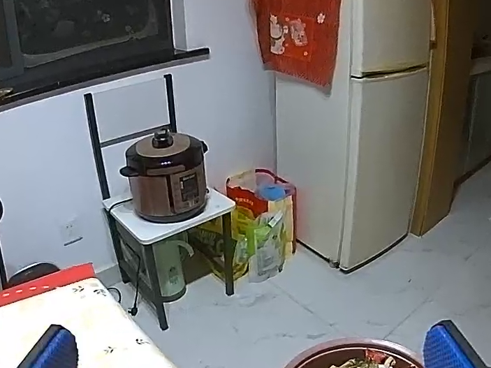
Look at the fridge located at 383,88: is the rice cooker to its left or its right in the photo?
=> Left
Does the rice cooker come in wider than 0.1 metres?
=> Yes
Direction in the image for moving the rice cooker to the fridge located at 383,88? Answer up or down.
=> Up
